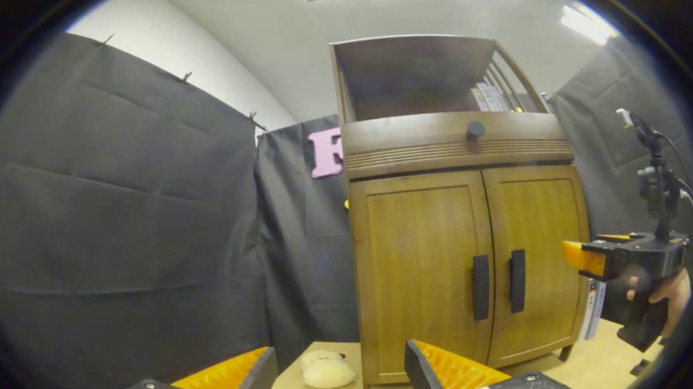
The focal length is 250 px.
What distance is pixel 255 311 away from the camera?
3.702 ft

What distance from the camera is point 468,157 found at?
0.479 meters

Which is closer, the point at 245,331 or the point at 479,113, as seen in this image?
the point at 479,113

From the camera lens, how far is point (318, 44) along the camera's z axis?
1906mm

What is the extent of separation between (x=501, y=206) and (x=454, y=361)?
0.432 metres

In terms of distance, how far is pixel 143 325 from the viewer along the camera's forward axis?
580 millimetres

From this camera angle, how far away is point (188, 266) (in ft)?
2.947

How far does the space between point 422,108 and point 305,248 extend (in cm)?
102.2

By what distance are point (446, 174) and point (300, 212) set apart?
106.9cm

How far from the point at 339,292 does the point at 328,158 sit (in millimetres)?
944

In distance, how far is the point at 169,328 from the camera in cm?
67.5

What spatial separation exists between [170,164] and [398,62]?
1.138 metres

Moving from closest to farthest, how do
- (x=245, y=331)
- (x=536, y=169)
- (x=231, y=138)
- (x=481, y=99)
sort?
1. (x=536, y=169)
2. (x=481, y=99)
3. (x=245, y=331)
4. (x=231, y=138)

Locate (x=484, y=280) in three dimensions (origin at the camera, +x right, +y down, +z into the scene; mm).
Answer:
(267, 175, 384)

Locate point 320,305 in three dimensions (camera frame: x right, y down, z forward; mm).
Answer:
(-136, 694, 1212)

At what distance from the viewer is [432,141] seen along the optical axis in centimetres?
51.1

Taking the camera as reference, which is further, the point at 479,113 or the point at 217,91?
the point at 217,91

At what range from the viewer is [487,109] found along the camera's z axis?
2.341 feet

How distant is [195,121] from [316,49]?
1462 mm

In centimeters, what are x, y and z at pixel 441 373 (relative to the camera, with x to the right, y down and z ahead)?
(5.1, 9.9, 8.4)

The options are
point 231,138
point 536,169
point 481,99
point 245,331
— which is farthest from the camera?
point 231,138

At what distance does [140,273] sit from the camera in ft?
2.202

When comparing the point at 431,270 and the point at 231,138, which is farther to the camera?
the point at 231,138
